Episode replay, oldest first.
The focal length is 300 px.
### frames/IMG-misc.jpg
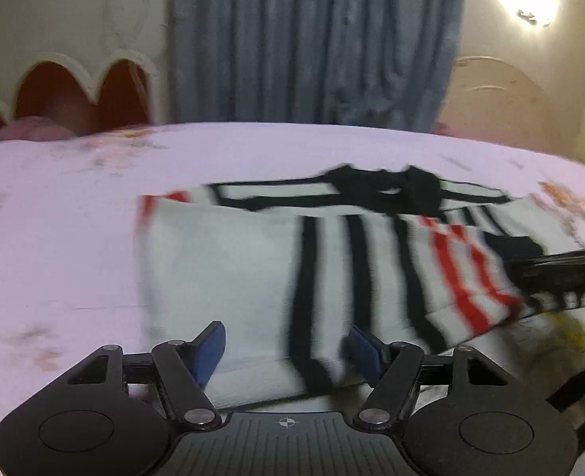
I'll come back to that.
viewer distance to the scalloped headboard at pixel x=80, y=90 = 114.9 centimeters
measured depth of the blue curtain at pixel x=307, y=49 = 125.2 centimeters
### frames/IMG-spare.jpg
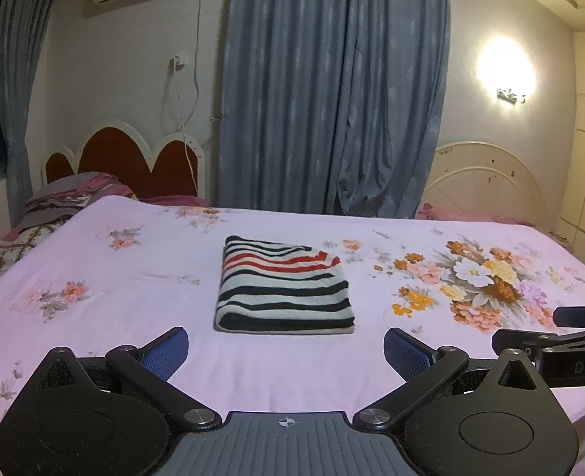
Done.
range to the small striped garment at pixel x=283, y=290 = 50.0 centimeters
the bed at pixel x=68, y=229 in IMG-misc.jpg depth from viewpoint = 21.6 centimeters
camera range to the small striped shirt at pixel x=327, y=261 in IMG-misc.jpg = 19.6 centimeters
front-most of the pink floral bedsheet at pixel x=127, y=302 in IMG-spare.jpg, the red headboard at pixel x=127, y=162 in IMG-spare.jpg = the pink floral bedsheet
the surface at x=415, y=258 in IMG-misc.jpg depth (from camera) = 19.8 centimeters
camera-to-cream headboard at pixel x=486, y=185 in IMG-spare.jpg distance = 203.3 centimeters
